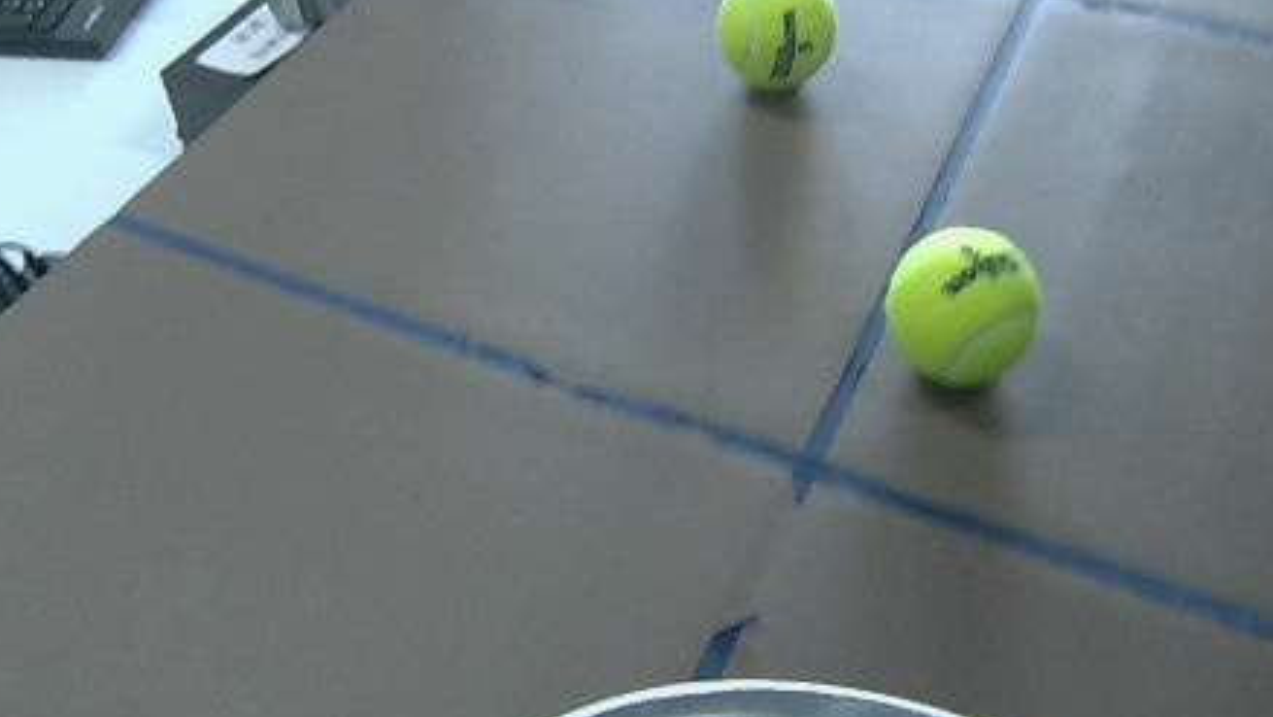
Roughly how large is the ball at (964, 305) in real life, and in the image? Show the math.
Physical span ≈ 7.0 cm
Opposite edges: (964, 228), (964, 386)
Span in the image = 386 − 228 = 158 px
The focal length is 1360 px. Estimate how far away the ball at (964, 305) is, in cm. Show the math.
Depth = focal length × physical span ÷ span in the image = 1360 × 7.0 ÷ 158 = 60.3 cm
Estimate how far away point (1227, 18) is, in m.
0.835
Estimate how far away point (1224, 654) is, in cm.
51.9
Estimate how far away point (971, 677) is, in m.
0.515
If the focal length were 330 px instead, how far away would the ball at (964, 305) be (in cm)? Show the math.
Depth = focal length × physical span ÷ span in the image = 330 × 7.0 ÷ 158 = 14.6 cm
